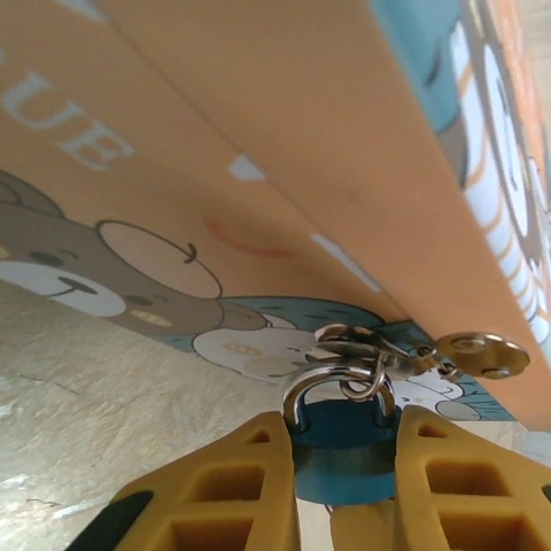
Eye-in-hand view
how wide would u say the padlock located at 344,439 is
[cm] Roughly is fine. Answer in a sentence.
That'd be about 2 centimetres.
Distance of the padlock located at 344,439 from the lens? [cm] Roughly is fine. Answer in a sentence.
It's roughly 8 centimetres from the lens.
